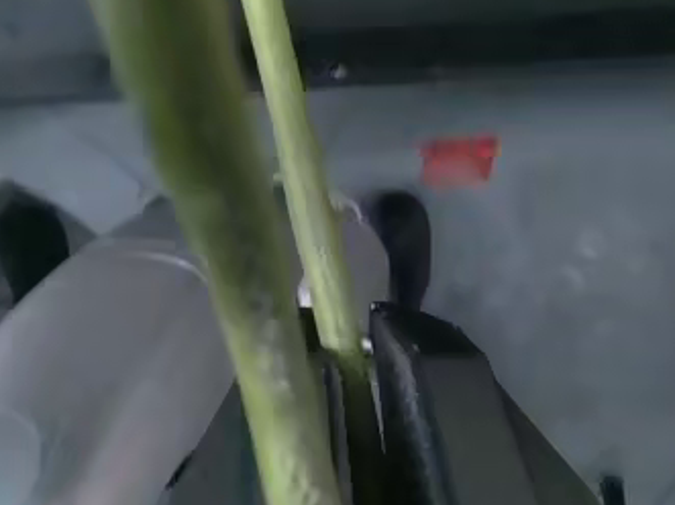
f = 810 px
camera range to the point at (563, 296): 78.9 cm
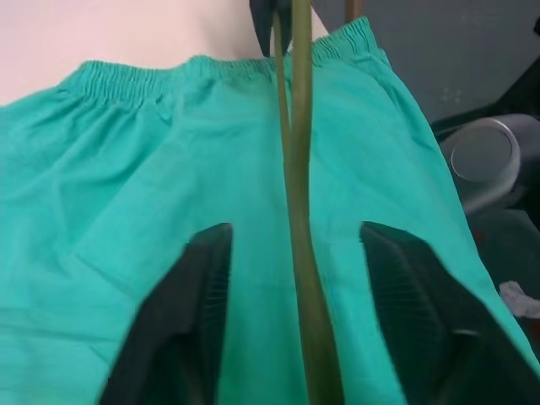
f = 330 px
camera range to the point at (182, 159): 18.7 cm
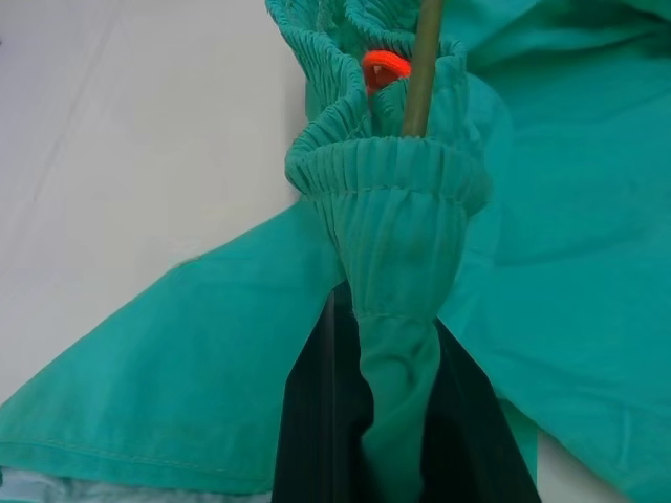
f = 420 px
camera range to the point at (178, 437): 12.9 cm
